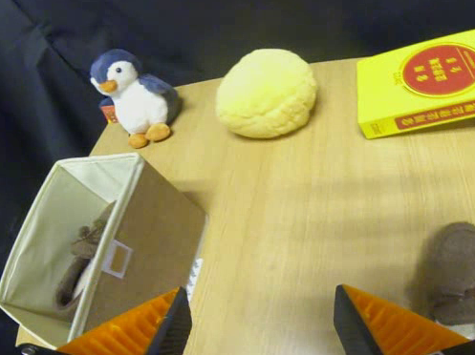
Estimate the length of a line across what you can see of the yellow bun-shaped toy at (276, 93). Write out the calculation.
Real size ~ 15.3 cm
Opposite edges: (216, 93), (315, 93)
Apparent size = 315 - 216 = 99 px
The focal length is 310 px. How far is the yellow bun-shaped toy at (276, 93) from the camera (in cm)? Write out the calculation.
Depth = focal length * real size / apparent size = 310 * 15.3 / 99 = 47.9 cm
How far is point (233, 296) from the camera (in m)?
0.374
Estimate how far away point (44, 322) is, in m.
0.291
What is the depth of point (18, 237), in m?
0.328
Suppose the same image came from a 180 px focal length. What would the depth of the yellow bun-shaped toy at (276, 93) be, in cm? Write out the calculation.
Depth = focal length * real size / apparent size = 180 * 15.3 / 99 = 27.8 cm
